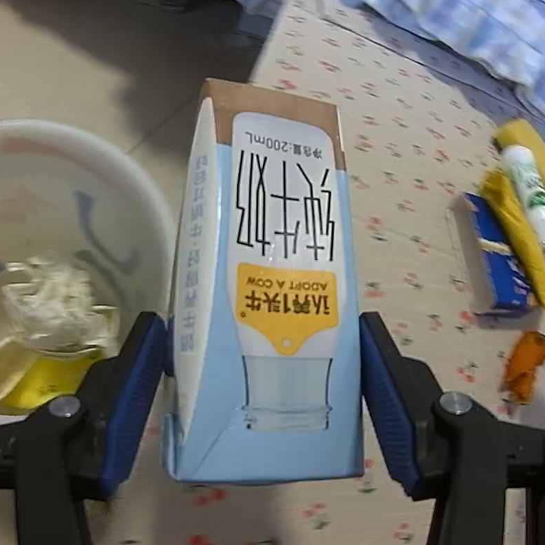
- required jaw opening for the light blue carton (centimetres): 4.8
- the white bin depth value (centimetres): 27.1
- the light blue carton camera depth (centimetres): 10.1
